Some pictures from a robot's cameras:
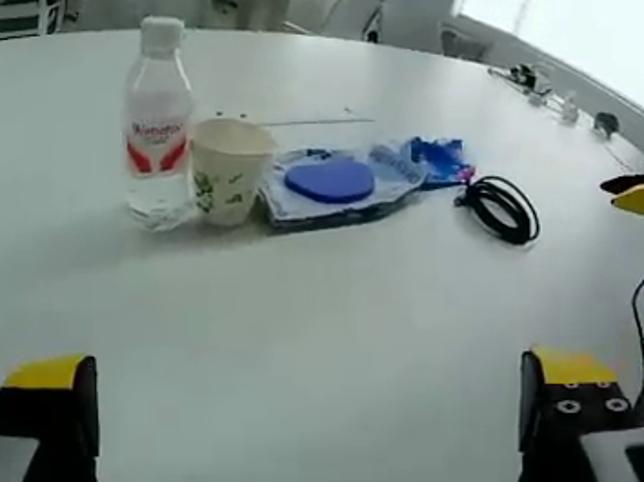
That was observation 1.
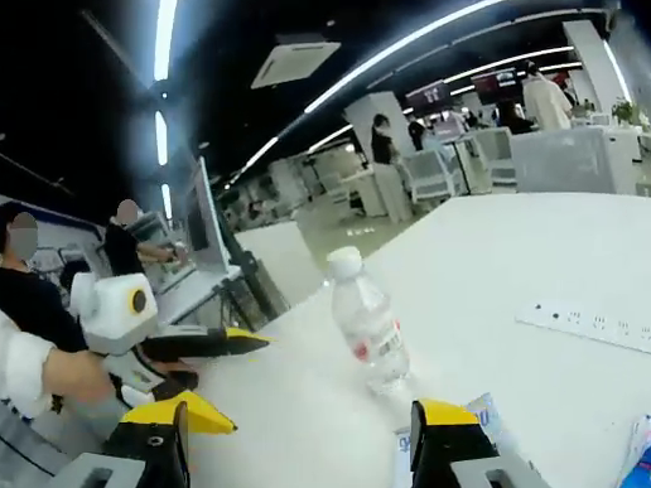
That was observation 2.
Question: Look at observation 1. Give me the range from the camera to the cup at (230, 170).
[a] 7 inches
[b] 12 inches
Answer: b

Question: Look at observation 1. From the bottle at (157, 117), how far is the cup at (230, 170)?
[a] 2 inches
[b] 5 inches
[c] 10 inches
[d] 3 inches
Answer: d

